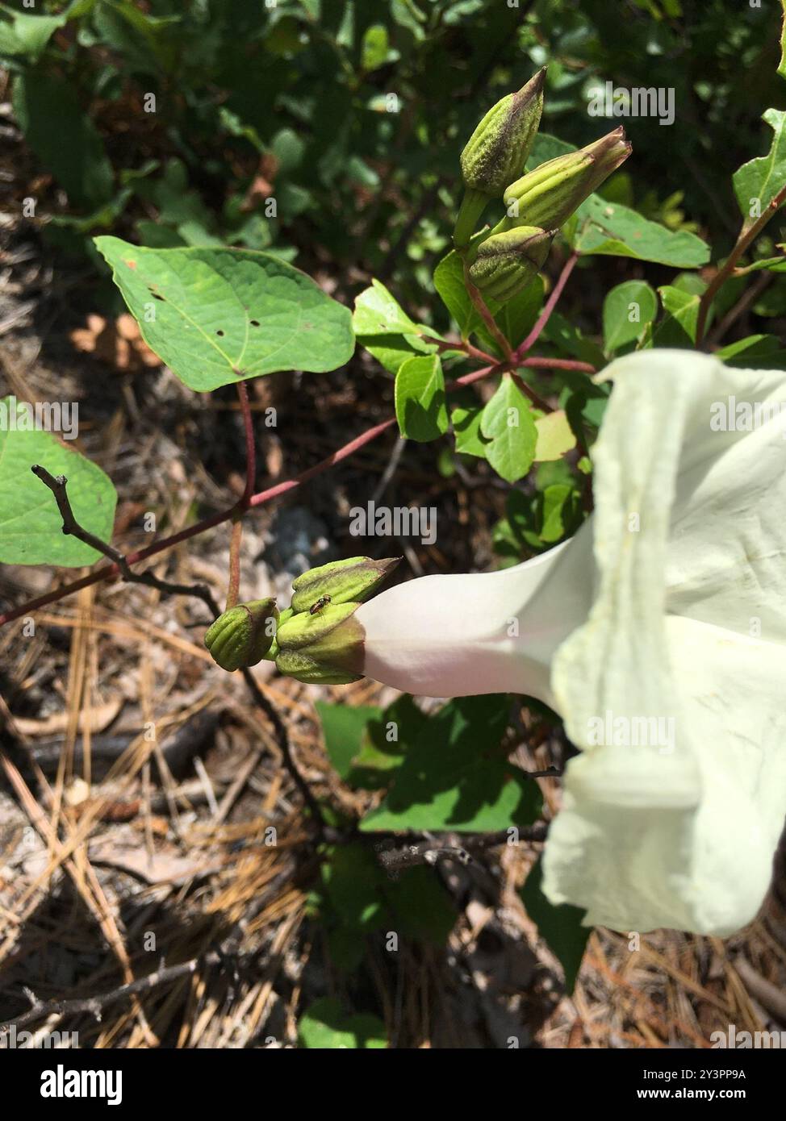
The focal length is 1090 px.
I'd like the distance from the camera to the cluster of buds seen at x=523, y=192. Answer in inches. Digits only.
6.0
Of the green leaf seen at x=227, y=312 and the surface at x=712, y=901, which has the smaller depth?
surface at x=712, y=901
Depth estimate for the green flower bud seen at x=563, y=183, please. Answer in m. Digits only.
0.151
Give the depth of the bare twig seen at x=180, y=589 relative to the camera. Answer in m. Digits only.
0.188
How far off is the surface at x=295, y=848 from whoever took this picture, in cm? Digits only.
24.6
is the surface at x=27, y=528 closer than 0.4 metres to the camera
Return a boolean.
True
